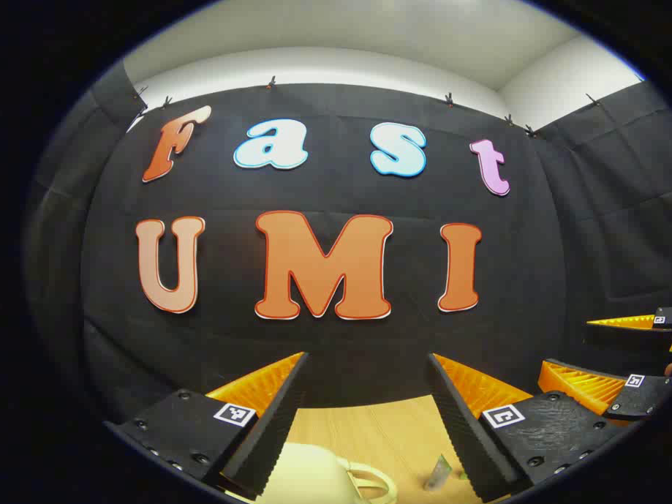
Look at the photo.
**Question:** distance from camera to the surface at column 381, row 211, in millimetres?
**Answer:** Approx. 590 mm

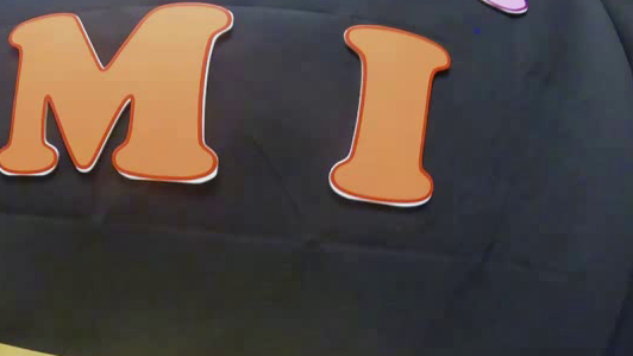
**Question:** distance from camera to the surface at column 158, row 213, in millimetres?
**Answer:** Approx. 509 mm

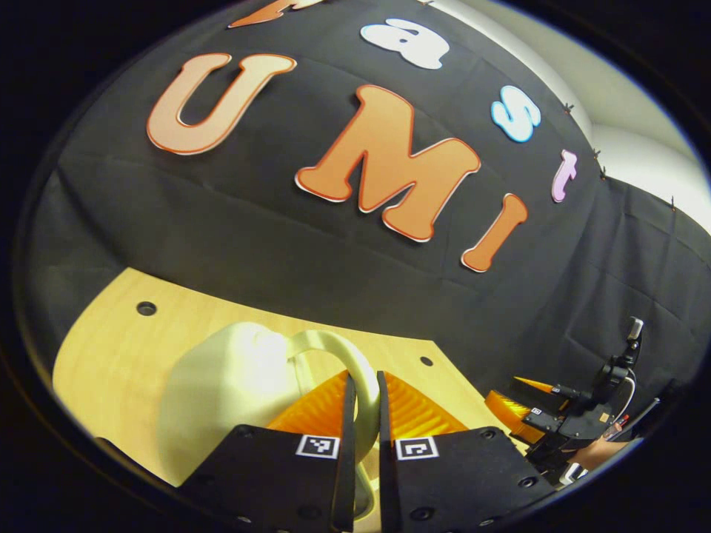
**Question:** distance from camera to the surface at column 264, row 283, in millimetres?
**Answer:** Approx. 602 mm

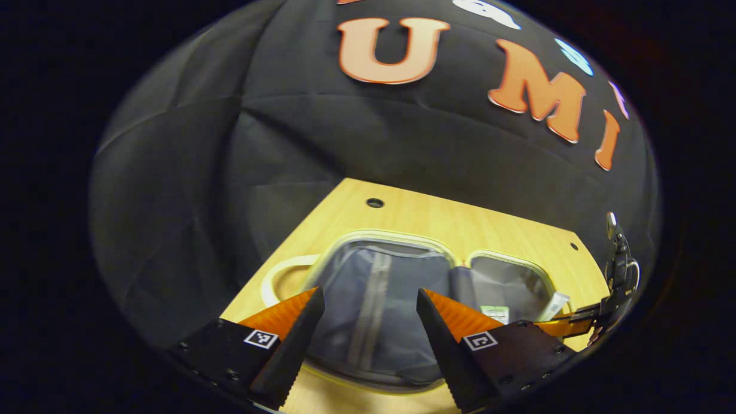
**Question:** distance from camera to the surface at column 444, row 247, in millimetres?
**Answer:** Approx. 338 mm

